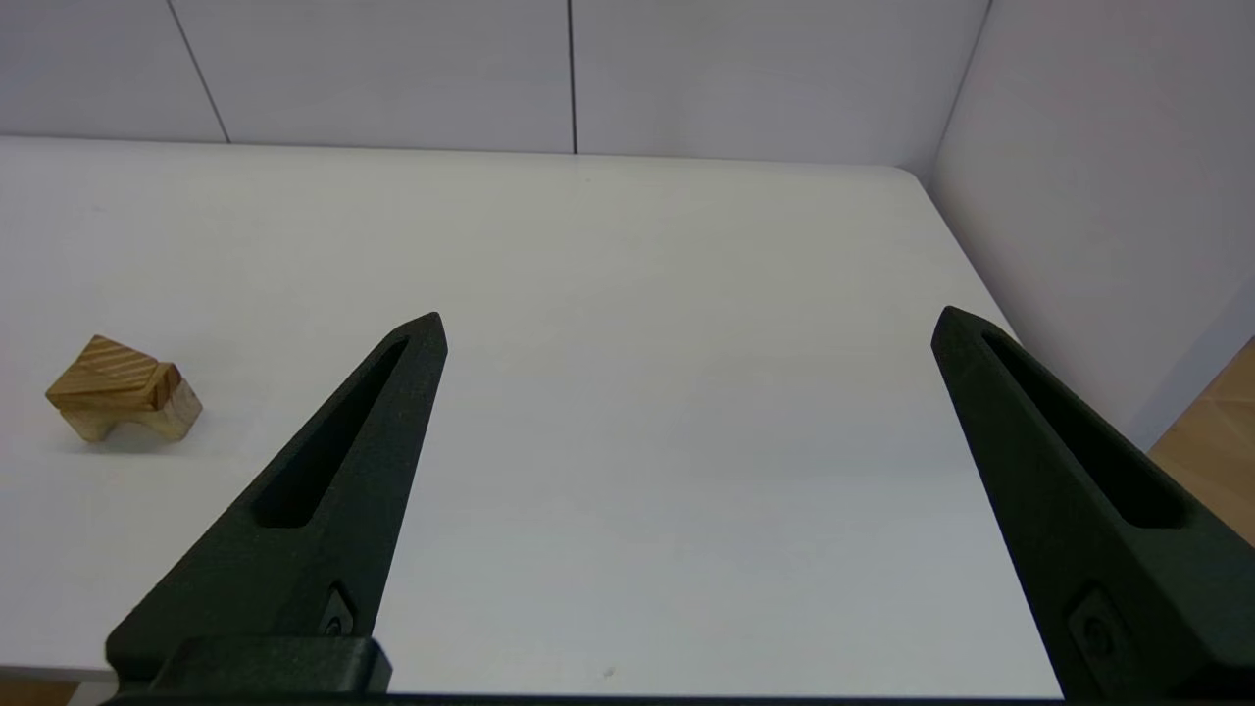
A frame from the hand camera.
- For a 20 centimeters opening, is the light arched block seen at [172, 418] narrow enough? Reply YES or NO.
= YES
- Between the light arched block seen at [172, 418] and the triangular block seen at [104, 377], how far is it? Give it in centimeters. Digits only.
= 4.2
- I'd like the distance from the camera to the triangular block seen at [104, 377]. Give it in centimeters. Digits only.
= 36.7
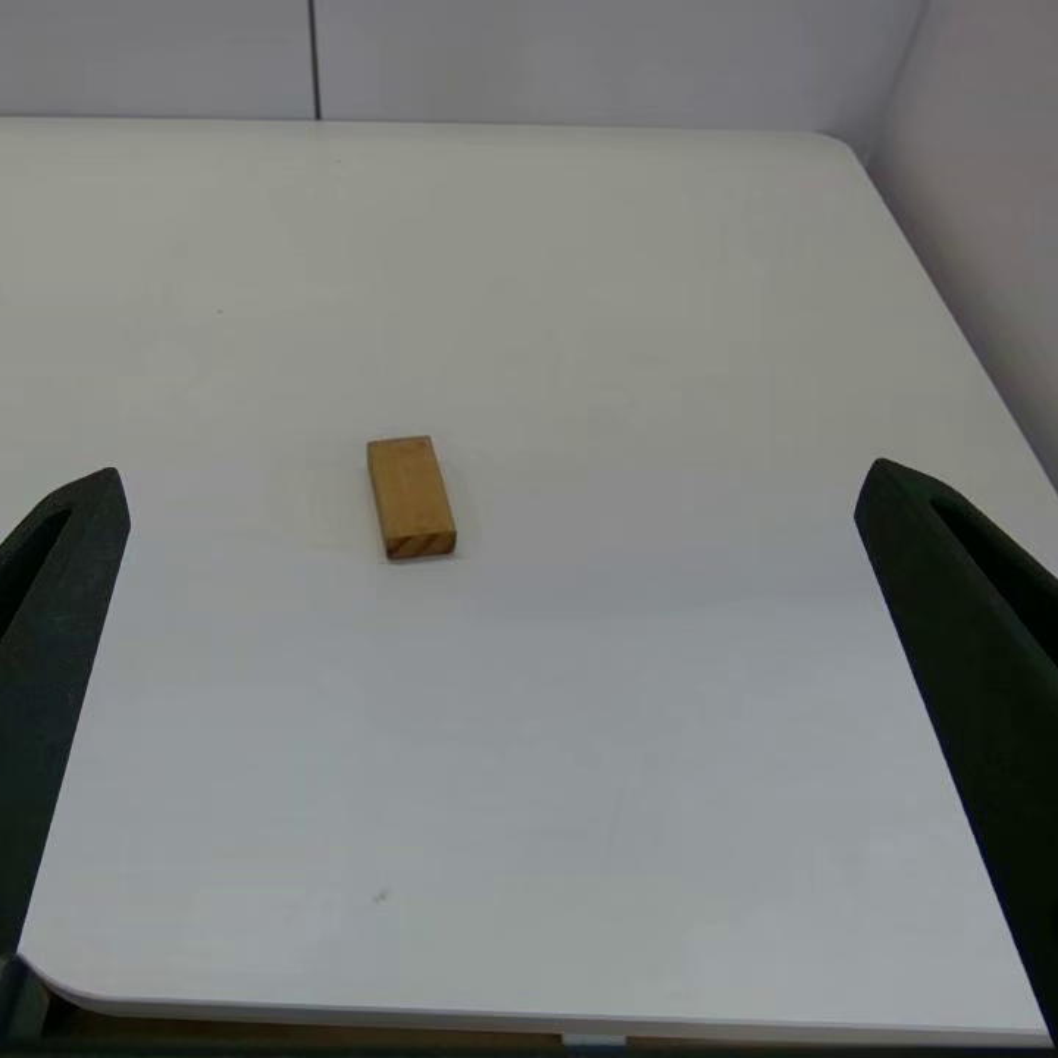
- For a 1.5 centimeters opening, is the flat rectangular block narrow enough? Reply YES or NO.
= NO
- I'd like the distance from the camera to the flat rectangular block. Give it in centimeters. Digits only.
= 39.9
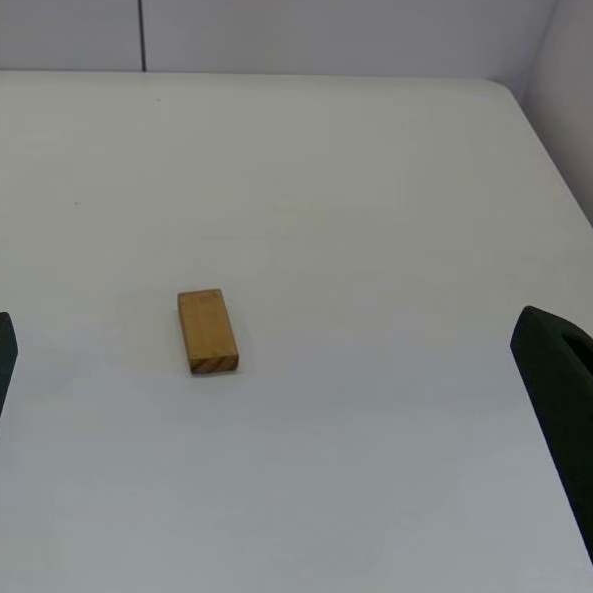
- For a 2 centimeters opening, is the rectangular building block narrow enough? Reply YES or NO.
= NO
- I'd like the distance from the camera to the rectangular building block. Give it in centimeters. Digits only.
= 39.9
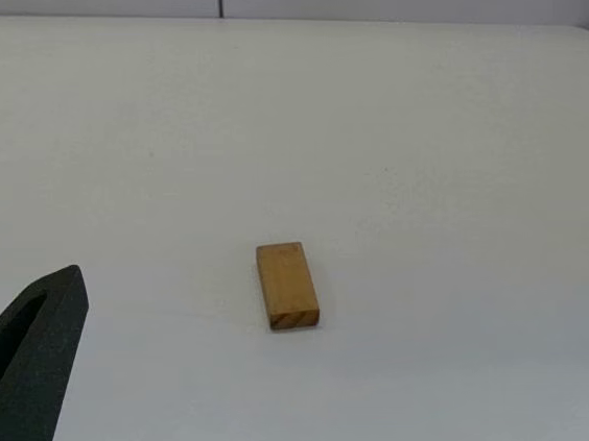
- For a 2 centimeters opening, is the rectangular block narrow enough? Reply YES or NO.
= NO
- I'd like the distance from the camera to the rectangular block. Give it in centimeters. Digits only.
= 39.9
